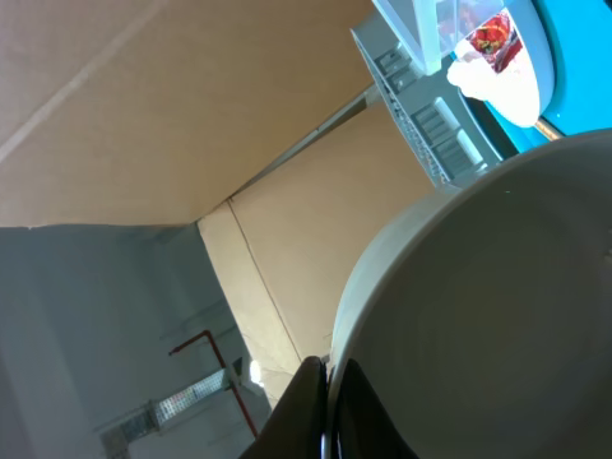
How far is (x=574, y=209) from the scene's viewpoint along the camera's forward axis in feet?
0.366

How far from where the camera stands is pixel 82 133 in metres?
0.637

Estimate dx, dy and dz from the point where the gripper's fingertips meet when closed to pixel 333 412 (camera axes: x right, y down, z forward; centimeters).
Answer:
(0.0, -0.1, -1.9)

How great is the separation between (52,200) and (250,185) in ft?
2.025

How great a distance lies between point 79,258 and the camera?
256.3 centimetres

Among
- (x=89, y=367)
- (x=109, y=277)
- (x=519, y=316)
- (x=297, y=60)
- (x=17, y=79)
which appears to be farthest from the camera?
(x=109, y=277)

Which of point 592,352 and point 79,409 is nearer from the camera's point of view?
point 592,352

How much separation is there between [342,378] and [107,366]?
2.774 meters

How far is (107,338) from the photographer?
2.524 m

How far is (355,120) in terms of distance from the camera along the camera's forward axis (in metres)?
1.189

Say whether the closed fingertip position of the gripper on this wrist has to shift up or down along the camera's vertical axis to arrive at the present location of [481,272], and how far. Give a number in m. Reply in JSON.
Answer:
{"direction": "up", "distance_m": 0.022}

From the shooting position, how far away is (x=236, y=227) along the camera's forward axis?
52.09 inches

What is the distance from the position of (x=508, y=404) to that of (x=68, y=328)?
2.719 meters

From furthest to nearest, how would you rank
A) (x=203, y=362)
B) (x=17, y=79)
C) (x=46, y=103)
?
(x=203, y=362) > (x=46, y=103) > (x=17, y=79)

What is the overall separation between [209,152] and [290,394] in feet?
2.826

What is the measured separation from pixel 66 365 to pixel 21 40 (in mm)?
2333

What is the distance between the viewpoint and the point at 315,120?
1015 mm

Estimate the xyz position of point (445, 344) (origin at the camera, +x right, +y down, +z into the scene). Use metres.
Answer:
(0.043, 0.036, 0.125)

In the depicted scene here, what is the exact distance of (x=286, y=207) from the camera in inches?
49.93

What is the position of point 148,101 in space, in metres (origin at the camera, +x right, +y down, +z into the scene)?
(-0.243, -0.199, 0.653)

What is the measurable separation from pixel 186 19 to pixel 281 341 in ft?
3.239

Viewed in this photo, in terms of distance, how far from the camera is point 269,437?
60 mm

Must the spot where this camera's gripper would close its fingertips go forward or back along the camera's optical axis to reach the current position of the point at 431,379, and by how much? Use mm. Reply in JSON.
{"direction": "forward", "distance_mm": 32}

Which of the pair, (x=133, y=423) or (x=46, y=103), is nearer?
(x=46, y=103)

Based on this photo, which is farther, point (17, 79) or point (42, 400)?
point (42, 400)

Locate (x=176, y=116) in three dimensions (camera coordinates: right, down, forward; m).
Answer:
(-0.221, -0.194, 0.721)

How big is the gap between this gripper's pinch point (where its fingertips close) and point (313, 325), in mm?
1201
